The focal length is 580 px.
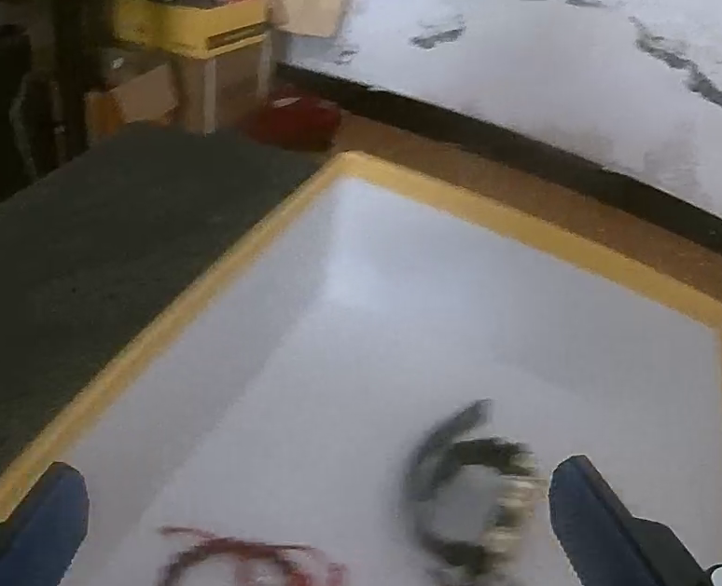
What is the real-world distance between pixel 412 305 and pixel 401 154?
1.242m

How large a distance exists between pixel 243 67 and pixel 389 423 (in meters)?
1.217

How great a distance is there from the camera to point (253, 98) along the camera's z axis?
4.662 feet

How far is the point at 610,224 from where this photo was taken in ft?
4.824

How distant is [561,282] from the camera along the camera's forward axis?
0.304 metres

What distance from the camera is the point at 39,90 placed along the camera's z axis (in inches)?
34.80

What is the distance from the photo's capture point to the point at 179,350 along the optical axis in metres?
0.219

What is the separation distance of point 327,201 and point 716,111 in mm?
1454

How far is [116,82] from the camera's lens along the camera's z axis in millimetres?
1070

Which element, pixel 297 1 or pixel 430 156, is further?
pixel 430 156

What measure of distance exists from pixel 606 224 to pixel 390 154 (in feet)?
2.054

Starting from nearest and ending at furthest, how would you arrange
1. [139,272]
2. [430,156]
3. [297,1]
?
[139,272] < [297,1] < [430,156]

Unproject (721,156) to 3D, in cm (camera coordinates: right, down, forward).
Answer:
(101.3, -38.1, 133.9)

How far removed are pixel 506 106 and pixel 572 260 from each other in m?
1.347

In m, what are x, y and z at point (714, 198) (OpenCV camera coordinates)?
(1.023, -0.271, 1.412)

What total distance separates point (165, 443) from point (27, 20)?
109.3cm

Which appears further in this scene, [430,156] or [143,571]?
[430,156]

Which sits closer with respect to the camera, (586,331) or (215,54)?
(586,331)

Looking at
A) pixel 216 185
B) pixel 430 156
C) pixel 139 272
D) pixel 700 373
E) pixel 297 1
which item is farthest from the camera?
pixel 430 156

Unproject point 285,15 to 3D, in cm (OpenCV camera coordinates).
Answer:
(-18.4, -72.6, 136.2)

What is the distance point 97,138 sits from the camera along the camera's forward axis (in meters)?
1.018

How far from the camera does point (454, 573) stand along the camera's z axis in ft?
0.818

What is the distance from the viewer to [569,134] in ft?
4.874
